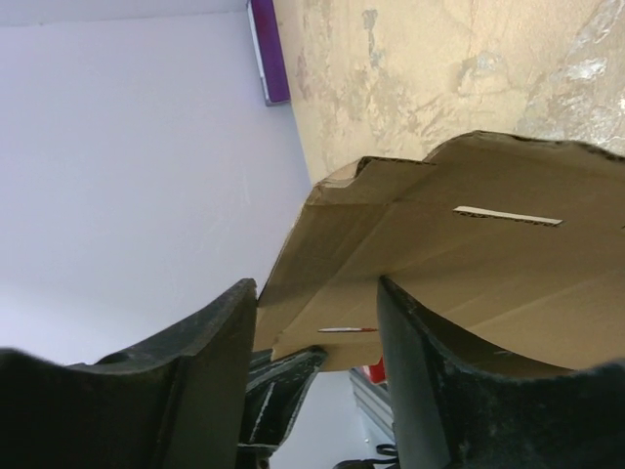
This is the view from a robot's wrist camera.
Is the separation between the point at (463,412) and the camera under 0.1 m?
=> yes
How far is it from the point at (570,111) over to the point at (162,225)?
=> 0.64 m
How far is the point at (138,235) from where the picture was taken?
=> 0.68 m
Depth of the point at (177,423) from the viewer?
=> 0.06 m
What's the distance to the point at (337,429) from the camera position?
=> 0.77 m
